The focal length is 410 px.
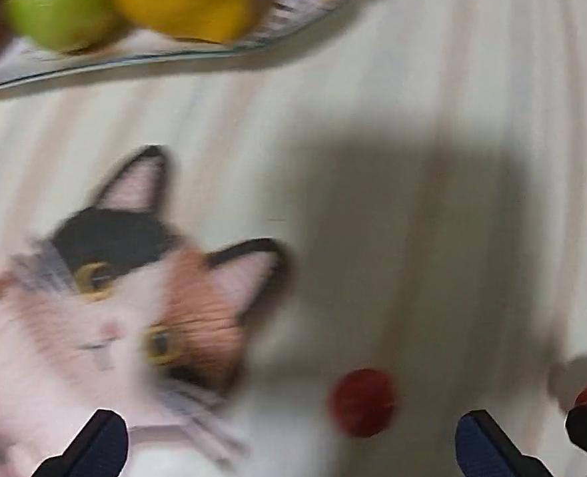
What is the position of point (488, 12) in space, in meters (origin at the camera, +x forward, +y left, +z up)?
(0.211, -0.122, 0.149)

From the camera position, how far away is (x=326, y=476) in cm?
14.8

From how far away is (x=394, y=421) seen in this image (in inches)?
6.11

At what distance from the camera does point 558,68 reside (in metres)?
0.208

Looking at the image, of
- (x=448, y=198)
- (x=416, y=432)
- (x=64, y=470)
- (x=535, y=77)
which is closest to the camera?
(x=64, y=470)

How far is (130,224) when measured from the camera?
16.5cm

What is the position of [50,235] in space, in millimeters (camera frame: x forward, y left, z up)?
(161, 109, 5)

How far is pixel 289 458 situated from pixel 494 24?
0.872 ft

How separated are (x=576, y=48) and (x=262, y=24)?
0.218 metres

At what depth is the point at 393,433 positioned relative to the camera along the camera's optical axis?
0.505ft

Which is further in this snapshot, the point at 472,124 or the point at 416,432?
the point at 472,124

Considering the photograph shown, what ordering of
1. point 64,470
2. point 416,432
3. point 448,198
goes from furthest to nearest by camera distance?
1. point 448,198
2. point 416,432
3. point 64,470

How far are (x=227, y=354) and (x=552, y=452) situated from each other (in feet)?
0.559

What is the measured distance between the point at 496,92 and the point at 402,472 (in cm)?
19.8

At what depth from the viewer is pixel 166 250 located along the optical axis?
16.4cm

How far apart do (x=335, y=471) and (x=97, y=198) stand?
15.6 cm

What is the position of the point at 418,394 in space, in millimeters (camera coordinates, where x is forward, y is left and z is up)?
(158, -53, -65)

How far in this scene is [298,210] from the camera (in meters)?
0.172

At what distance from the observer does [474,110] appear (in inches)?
7.54

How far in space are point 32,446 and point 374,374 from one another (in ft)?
0.509

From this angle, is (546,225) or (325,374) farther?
(546,225)

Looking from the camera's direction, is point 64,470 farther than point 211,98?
No

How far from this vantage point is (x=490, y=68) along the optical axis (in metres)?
0.200
